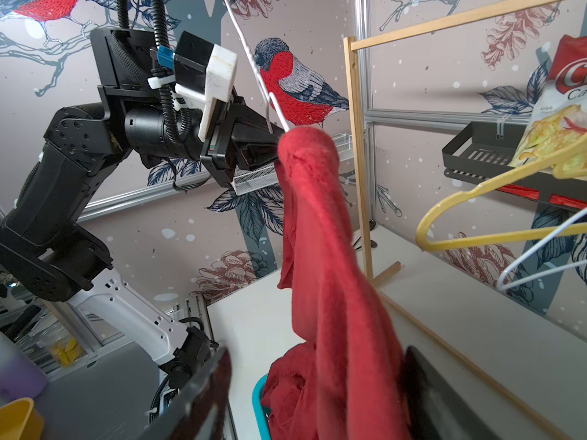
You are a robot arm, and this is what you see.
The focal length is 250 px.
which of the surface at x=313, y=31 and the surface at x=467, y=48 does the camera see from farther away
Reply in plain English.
Comparing how far the surface at x=313, y=31 and the surface at x=467, y=48 are from the camera, the farther is the surface at x=313, y=31.
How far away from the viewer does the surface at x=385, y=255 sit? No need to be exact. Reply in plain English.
The image puts the surface at x=385, y=255 at a depth of 847mm.
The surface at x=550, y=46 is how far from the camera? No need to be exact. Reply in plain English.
The distance between the lens and the surface at x=550, y=46 is 429mm.
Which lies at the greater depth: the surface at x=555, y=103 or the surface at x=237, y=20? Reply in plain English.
Between the surface at x=555, y=103 and the surface at x=237, y=20, the object deeper in the scene is the surface at x=237, y=20.
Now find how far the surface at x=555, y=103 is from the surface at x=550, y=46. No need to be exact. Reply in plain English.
The vector from the surface at x=550, y=46 to the surface at x=555, y=103 has a length of 130mm.
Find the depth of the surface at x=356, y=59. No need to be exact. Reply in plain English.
From the viewpoint of this photo, the surface at x=356, y=59 is 469mm away.
